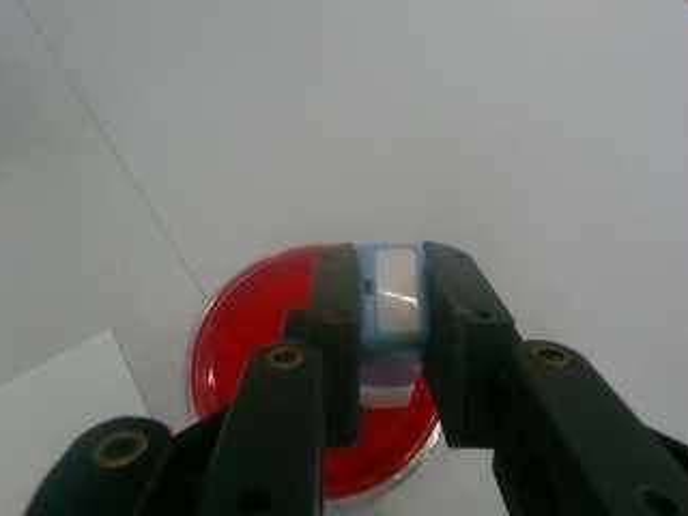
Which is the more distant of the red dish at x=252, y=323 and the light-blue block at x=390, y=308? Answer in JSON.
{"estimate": "red dish"}

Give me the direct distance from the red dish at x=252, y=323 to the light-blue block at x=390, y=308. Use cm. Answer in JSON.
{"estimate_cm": 7}

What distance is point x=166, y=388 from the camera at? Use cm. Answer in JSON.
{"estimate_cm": 15}

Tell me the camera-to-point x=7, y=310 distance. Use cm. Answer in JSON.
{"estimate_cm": 16}

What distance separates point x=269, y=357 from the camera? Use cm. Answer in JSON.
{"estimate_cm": 7}

